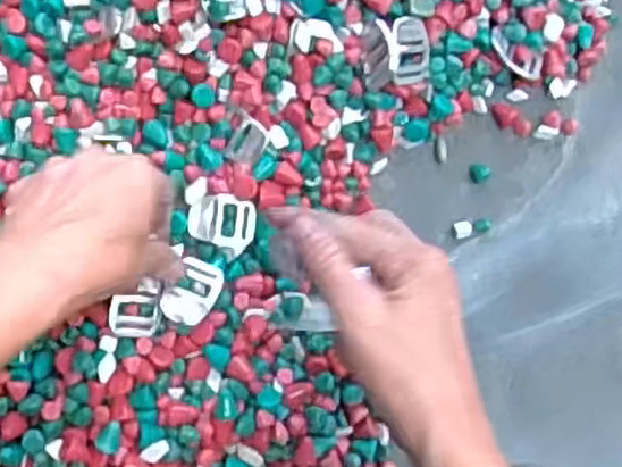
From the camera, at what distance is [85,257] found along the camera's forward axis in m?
0.345

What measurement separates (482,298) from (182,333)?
189 mm

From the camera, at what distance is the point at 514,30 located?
495 millimetres

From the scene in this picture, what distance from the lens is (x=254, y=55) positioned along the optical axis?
47.1 cm

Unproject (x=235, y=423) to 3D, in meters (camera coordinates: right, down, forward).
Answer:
(-0.043, 0.107, 0.468)

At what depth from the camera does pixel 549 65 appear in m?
0.510

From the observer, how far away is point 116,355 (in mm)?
448

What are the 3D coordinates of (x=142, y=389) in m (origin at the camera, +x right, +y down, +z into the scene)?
(-0.094, 0.086, 0.454)

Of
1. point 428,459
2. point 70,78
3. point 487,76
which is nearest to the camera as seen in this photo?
point 428,459

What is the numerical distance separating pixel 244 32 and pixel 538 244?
0.728ft

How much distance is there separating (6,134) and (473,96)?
284mm

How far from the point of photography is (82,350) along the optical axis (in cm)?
44.6

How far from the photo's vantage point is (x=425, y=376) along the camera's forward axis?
347 mm

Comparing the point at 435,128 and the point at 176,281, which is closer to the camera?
the point at 176,281

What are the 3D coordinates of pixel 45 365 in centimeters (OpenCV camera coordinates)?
(-14.5, 7.2, 44.5)

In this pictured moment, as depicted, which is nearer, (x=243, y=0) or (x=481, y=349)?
(x=243, y=0)

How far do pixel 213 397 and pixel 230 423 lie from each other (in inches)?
0.68

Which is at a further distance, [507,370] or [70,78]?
[507,370]

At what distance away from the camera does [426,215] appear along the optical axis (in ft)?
1.681

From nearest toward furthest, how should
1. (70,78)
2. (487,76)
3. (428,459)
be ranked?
(428,459), (70,78), (487,76)

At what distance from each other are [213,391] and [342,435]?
0.273ft

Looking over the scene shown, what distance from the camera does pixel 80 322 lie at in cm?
45.2

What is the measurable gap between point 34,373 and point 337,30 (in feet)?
0.841
